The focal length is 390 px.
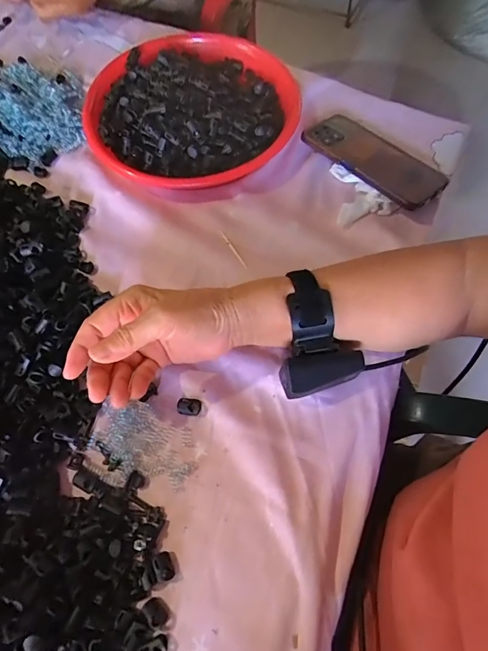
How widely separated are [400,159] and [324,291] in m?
0.229

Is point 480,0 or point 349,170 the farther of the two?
point 480,0

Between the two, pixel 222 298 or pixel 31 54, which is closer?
pixel 222 298

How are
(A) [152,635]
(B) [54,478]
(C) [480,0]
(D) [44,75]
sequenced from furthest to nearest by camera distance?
(C) [480,0], (D) [44,75], (B) [54,478], (A) [152,635]

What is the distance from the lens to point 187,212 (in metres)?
0.437

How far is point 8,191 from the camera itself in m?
0.443

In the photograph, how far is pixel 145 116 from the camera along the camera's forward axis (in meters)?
0.446

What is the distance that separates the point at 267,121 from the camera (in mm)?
456

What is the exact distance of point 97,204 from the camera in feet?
1.450

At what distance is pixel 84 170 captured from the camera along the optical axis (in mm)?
459

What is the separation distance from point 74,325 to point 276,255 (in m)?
0.208

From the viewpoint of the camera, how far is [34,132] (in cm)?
47.0

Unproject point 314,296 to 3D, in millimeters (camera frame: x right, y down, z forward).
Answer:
(58, -24, 323)

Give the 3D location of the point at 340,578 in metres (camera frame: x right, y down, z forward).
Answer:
(0.078, 0.203, 0.316)

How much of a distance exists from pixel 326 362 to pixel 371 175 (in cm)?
23.1

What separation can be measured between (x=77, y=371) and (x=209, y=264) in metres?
0.173

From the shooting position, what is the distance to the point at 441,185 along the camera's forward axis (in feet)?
1.405

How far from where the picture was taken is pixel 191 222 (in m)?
0.431

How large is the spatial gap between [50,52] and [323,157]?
16.70 inches

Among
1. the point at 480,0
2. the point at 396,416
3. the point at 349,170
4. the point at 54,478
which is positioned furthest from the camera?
the point at 480,0

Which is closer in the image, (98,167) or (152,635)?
(152,635)

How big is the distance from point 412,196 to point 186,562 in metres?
0.411

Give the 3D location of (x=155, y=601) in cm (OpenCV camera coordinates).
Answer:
(-6.7, 20.8, 29.7)
